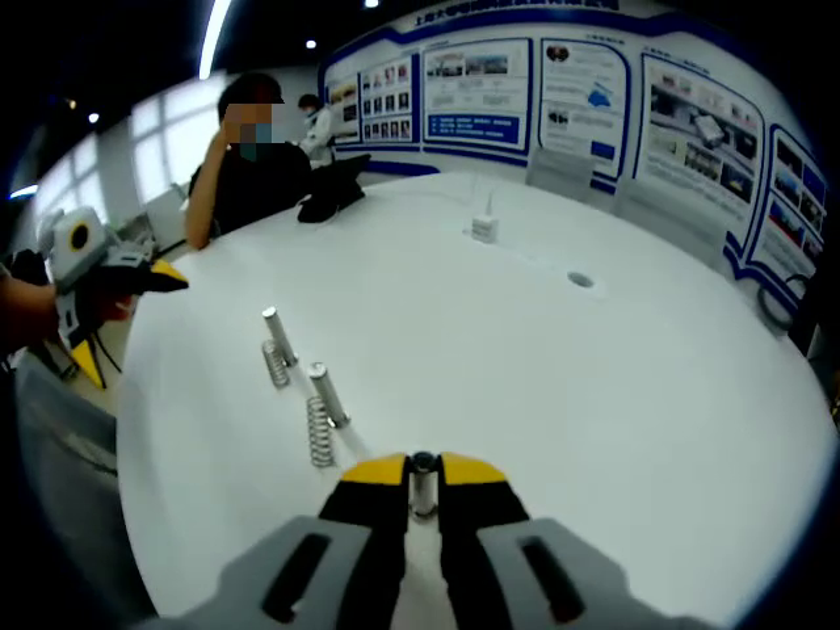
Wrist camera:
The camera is 17.5 centimeters above the table.
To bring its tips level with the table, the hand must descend 4.7 centimeters.
